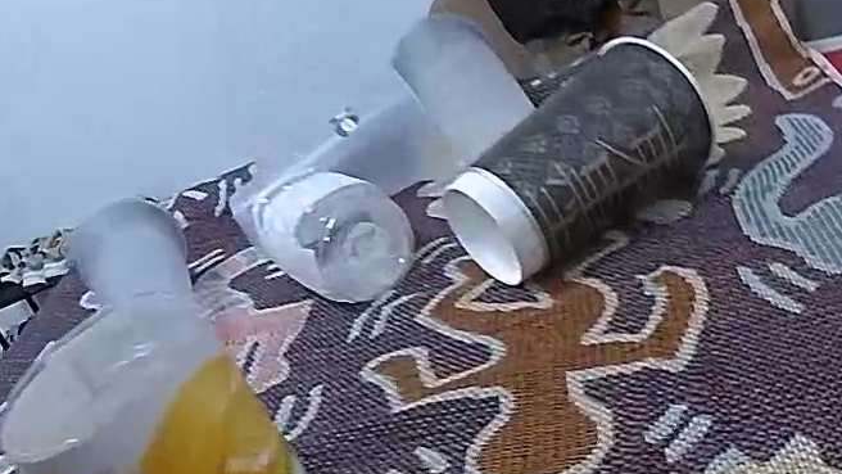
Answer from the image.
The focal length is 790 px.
Considering only width, is the dark patterned paper cup too wide to pass between fingers opened to 10 centimeters? (Y/N)

N.

In which horizontal direction must the dark patterned paper cup be translated to be centred in the frame?

Left.

